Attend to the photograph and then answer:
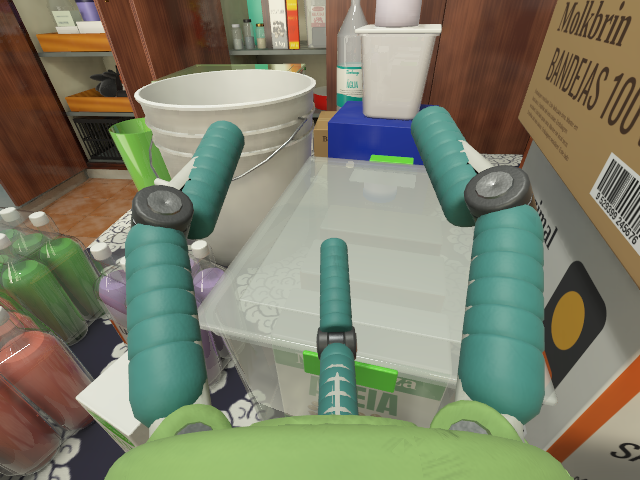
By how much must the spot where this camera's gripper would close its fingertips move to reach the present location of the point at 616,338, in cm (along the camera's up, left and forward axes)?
(-8.7, -19.8, 9.0)

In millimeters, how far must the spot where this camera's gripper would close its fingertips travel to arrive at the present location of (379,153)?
642

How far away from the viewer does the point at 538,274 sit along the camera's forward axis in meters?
0.063

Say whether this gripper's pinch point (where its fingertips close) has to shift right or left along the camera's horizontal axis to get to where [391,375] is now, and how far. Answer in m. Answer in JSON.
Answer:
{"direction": "right", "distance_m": 0.047}

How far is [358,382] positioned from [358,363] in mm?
22

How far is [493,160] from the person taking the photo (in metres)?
1.106

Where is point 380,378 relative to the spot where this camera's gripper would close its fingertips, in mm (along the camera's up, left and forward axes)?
(-120, -40, 103)

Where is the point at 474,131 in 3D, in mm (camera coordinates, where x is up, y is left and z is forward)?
(600, -854, 1773)

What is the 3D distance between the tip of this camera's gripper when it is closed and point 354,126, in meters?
0.632

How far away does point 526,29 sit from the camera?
4.857 feet

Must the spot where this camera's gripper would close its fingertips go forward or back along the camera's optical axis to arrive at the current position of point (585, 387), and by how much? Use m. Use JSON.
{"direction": "forward", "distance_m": 0.115}

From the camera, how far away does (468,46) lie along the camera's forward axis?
1.545m

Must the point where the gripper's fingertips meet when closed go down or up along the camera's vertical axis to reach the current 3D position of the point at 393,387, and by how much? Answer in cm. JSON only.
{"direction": "down", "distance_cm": 12.8}

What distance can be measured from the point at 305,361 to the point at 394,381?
66 mm

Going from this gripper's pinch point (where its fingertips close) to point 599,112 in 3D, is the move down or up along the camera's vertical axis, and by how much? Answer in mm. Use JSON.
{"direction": "up", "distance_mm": 79}

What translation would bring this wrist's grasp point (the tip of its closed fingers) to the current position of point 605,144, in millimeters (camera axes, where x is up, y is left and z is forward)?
(50, -207, 108)

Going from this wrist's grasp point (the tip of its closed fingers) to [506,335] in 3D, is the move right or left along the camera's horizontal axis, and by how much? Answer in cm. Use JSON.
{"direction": "right", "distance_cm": 2.9}

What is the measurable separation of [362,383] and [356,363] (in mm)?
22

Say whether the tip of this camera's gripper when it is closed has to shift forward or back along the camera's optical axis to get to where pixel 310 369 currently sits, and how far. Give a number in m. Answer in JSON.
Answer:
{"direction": "forward", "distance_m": 0.120}

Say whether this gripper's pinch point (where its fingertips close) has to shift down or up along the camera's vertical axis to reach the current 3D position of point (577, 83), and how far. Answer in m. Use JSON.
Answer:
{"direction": "up", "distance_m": 0.122}
